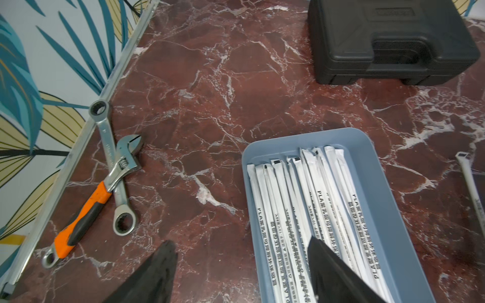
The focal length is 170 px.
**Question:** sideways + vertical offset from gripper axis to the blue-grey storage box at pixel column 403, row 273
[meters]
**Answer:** Go 0.199 m to the right and 0.133 m down.

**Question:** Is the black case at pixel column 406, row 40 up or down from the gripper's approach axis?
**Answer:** For pointing at the black case at pixel column 406, row 40, the required vertical shift in the gripper's frame is up.

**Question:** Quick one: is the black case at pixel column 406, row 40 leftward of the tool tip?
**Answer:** nope

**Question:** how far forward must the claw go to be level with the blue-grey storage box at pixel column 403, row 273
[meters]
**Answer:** 0.060 m forward.

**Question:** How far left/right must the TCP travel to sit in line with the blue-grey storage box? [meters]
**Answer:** About 0.199 m to the right.

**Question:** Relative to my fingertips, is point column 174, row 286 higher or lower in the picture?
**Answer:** Point column 174, row 286 is lower in the picture.

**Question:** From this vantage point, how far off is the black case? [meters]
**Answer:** 0.275 m from the camera.

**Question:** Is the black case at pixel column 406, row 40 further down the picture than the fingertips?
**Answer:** Nope.

